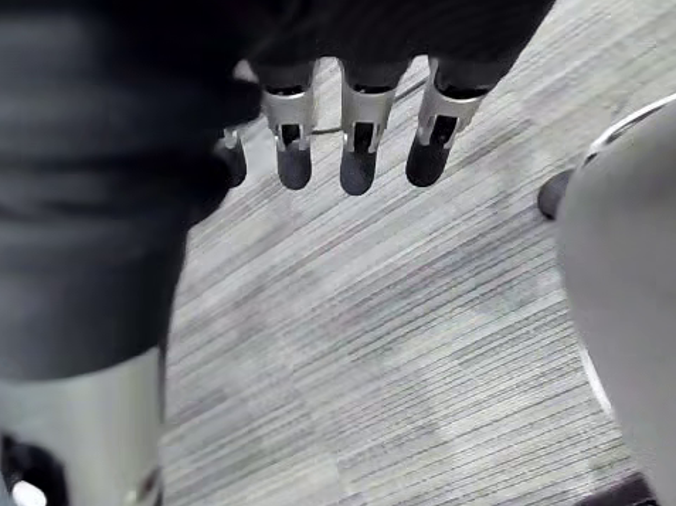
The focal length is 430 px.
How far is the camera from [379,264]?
1.982 ft

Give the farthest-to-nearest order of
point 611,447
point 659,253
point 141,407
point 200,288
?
point 200,288 → point 611,447 → point 659,253 → point 141,407

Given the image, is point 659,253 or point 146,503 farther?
point 659,253

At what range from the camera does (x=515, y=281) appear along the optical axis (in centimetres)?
56.0

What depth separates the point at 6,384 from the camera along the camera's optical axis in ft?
0.182

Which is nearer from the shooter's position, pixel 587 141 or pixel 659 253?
pixel 659 253

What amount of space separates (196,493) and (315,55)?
29.37 inches

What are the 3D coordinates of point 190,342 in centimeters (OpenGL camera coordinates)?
(-24.2, -14.7, -67.9)

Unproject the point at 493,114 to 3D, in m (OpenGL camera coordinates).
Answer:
(0.194, 0.176, -0.576)

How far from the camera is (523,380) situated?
55.2cm

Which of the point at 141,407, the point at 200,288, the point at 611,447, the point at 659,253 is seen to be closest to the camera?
the point at 141,407

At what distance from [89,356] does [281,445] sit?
635 millimetres

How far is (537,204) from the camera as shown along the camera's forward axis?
0.558m

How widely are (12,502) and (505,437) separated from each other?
72.9cm

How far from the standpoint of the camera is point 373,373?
599mm

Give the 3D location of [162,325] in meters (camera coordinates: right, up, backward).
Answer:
(-0.029, -0.012, -0.068)

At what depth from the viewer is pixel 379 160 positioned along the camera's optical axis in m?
0.612

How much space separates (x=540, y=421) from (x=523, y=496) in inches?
3.73

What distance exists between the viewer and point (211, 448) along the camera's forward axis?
65.9 centimetres

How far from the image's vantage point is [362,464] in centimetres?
59.9

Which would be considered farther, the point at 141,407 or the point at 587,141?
the point at 587,141

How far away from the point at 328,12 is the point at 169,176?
0.044 m

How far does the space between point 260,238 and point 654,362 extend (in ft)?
1.845
